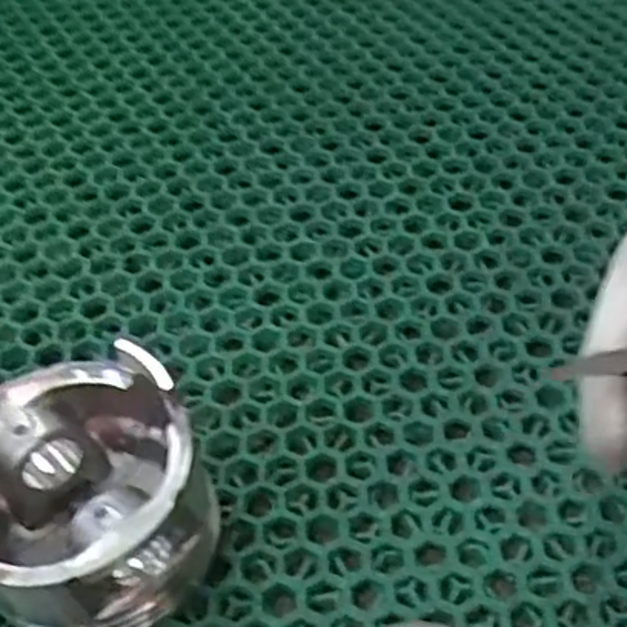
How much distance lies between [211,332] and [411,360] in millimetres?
69

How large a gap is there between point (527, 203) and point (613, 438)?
181 millimetres

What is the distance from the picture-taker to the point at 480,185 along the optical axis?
0.338 m

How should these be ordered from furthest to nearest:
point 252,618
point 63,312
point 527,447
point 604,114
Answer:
point 604,114 → point 63,312 → point 527,447 → point 252,618

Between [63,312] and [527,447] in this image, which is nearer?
[527,447]

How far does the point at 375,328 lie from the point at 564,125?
0.426 feet

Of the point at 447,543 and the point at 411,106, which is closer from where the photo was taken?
the point at 447,543

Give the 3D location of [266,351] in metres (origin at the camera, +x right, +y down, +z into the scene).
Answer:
(-0.015, 0.013, 0.295)

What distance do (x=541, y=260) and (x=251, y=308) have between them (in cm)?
10.4

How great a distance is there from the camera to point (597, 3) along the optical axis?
1.373 feet

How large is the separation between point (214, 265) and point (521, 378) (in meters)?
0.118

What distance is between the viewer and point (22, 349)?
30.9 cm

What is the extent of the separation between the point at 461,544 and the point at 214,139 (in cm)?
20.5

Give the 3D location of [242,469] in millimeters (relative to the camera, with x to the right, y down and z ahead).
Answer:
(-21, 47, 269)

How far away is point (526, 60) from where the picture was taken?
0.392m

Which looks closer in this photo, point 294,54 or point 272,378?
point 272,378

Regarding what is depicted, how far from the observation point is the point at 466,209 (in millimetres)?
331

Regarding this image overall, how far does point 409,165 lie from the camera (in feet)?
1.149

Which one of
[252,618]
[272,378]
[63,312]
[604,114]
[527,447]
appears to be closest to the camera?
[252,618]

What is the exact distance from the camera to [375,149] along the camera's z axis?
1.176ft

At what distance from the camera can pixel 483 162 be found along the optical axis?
0.346 m

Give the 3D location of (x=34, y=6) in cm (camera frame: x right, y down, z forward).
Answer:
(-13.1, -14.4, 45.6)

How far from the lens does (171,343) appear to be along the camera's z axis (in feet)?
0.994
